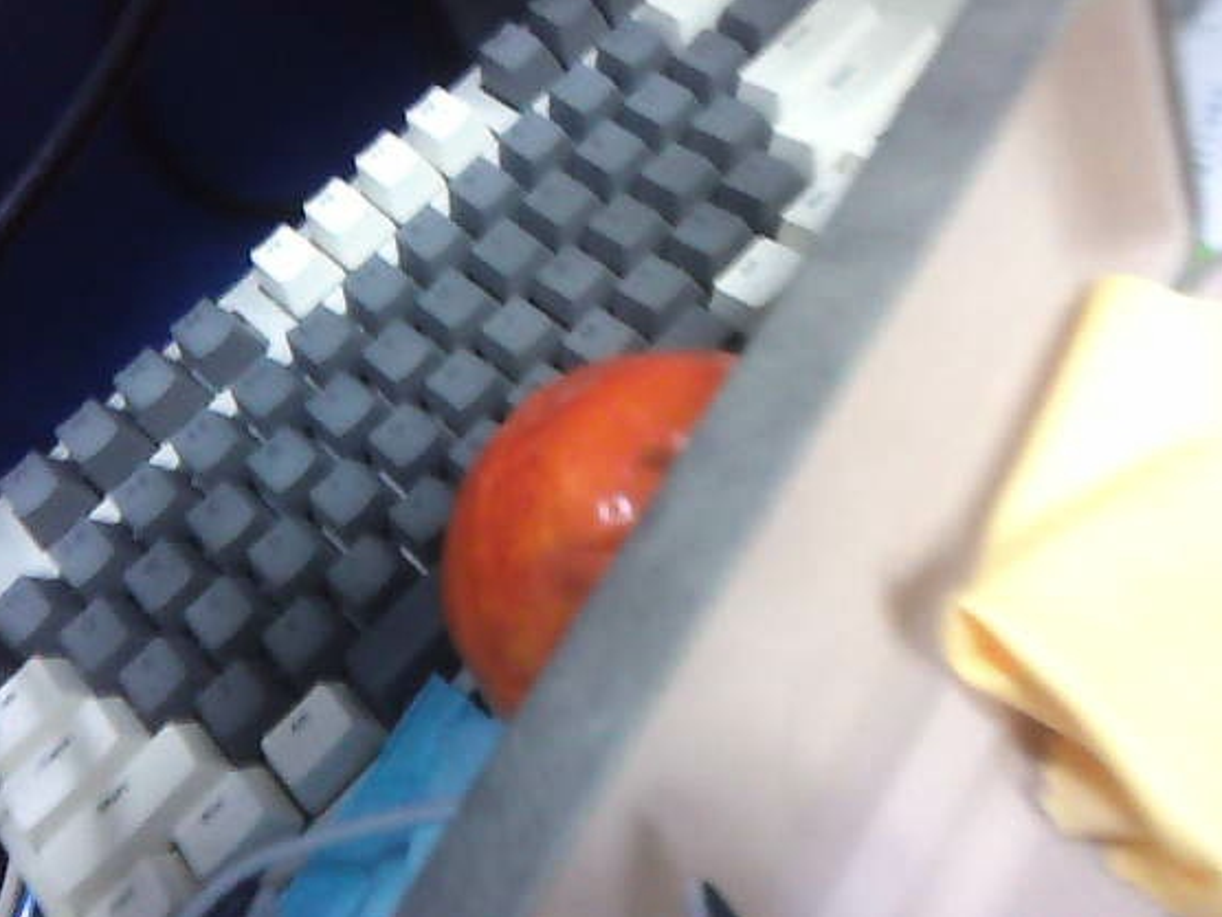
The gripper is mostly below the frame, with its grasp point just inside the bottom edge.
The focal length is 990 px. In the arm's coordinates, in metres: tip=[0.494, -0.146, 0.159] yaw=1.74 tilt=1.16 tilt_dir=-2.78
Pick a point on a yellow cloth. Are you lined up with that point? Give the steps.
Yellow cloth: at (1104, 616)
Spot straight below the gripper: (509, 911)
Gap right in the image ≈ 0.065 m
Gap up in the image ≈ 0.038 m
Image right, in the arm's axes = (cos(yaw), sin(yaw)) = (cos(1.74), sin(1.74)) = (-0.168, 0.986)
Image up, in the arm's axes = (-sin(yaw), cos(yaw)) = (-0.986, -0.168)
Move = gap right × image right + gap up × image up = 0.065 × (-0.168, 0.986) + 0.038 × (-0.986, -0.168) = (-0.048, 0.058) m
Target = tip + move = (0.494, -0.146) + (-0.048, 0.058) = (0.446, -0.088) m
Length of the move = √((-0.048)² + 0.058²) = 0.075 m
Lined up (within 0.02 m)? 0.075 ≥ 0.02, so no
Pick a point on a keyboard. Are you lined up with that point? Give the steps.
Keyboard: at (194, 605)
Spot straight below the gripper: (509, 911)
Gap right in the image ≈ -0.112 m
Gap up in the image ≈ 0.086 m
Image right, in the arm's axes = (cos(yaw), sin(yaw)) = (cos(1.74), sin(1.74)) = (-0.168, 0.986)
Image up, in the arm's axes = (-sin(yaw), cos(yaw)) = (-0.986, -0.168)
Move = gap right × image right + gap up × image up = -0.112 × (-0.168, 0.986) + 0.086 × (-0.986, -0.168) = (-0.066, -0.125) m
Target = tip + move = (0.494, -0.146) + (-0.066, -0.125) = (0.428, -0.271) m
Length of the move = √((-0.066)² + (-0.125)²) = 0.141 m
Lined up (within 0.02 m)? 0.141 ≥ 0.02, so no
